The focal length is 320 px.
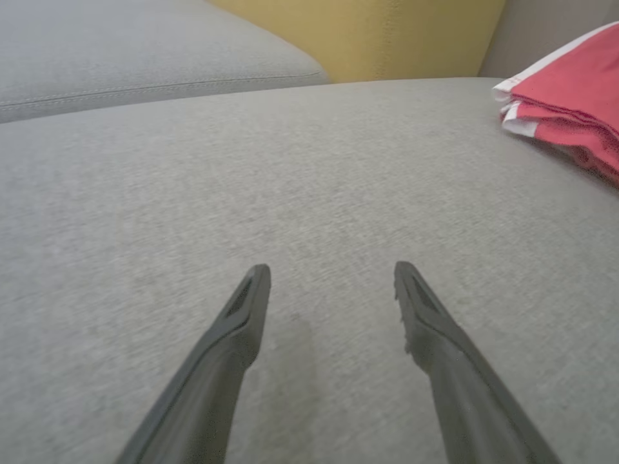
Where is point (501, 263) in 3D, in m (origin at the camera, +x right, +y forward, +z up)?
(0.089, 0.139, -0.015)

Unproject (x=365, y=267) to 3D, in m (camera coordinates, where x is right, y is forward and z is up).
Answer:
(0.024, 0.131, -0.015)

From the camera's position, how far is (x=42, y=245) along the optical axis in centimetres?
12.9

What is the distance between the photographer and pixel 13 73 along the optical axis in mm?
377

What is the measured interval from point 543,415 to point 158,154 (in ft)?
0.70

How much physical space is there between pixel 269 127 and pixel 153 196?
10.1 centimetres

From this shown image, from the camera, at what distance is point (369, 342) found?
0.11m

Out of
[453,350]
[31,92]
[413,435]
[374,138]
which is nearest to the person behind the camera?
[453,350]

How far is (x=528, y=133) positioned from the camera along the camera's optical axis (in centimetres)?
22.9

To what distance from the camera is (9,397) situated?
8.7 cm

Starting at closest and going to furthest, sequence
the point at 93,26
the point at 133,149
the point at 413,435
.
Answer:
the point at 413,435 → the point at 133,149 → the point at 93,26

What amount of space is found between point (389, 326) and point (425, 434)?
0.117ft

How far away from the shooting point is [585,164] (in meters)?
0.22

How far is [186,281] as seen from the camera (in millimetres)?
119

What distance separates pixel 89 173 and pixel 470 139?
0.25 metres

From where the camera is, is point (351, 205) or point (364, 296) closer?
point (364, 296)

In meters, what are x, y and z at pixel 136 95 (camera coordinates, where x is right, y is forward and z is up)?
(-0.217, 0.412, 0.173)

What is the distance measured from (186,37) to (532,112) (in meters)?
0.49

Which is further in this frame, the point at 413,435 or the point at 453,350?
the point at 413,435

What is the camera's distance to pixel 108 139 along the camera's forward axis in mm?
202

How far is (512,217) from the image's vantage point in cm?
16.4

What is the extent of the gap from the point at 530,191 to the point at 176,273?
0.20 meters

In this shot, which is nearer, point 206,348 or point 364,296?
point 206,348
